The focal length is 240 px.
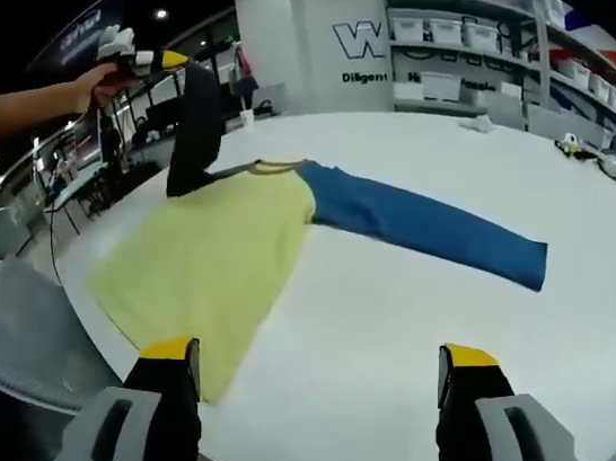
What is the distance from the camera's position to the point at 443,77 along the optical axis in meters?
1.598

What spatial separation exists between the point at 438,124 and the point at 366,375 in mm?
869

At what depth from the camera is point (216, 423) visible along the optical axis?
122mm

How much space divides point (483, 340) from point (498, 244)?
13.5 centimetres

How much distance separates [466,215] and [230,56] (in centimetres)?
402.2

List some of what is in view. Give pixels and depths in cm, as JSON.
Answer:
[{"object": "dark sleeve", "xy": [192, 123], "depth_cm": 34.9}]

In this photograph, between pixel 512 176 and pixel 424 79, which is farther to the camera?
pixel 424 79

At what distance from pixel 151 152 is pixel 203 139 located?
2460 millimetres

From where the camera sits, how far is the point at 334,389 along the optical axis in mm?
140

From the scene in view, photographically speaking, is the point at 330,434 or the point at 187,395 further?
the point at 330,434

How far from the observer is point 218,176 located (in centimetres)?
51.4

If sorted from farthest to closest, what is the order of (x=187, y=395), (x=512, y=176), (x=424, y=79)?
(x=424, y=79), (x=512, y=176), (x=187, y=395)

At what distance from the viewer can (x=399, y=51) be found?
73.01 inches

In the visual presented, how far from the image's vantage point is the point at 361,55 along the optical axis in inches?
80.51

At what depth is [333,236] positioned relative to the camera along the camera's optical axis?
0.281 metres

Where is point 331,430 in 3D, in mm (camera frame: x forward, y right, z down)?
(115, 14, 130)

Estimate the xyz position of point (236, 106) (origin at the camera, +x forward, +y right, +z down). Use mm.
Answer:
(2580, -894, -1537)

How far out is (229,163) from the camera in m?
0.597
